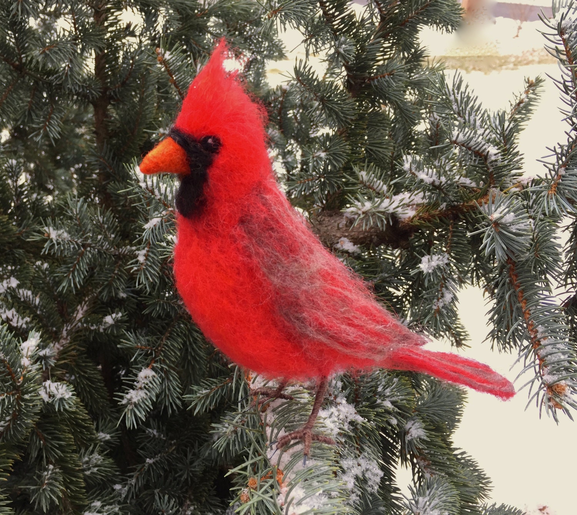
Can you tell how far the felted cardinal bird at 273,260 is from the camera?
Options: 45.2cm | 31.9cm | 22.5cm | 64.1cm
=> 31.9cm
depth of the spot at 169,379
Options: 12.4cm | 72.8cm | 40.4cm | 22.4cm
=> 40.4cm
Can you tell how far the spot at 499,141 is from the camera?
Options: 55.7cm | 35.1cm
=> 35.1cm
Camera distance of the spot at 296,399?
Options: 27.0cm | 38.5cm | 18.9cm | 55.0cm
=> 38.5cm
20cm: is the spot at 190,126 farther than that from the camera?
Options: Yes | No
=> Yes
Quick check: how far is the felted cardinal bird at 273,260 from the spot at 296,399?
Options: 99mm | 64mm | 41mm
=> 99mm
